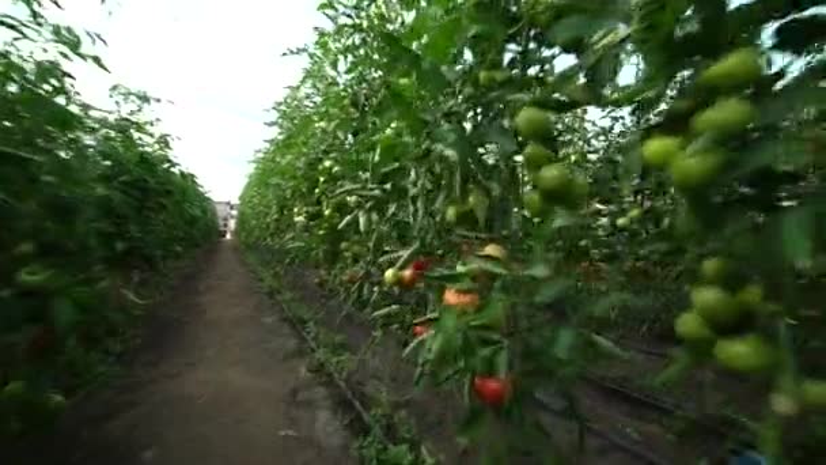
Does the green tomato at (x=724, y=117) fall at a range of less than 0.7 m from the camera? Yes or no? no
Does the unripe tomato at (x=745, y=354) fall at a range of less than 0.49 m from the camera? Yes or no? no
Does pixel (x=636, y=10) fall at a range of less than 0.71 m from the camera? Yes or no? no
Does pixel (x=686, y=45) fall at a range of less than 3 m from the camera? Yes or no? yes
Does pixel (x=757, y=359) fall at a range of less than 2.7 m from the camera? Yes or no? yes
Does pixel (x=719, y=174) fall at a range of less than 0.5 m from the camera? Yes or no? no
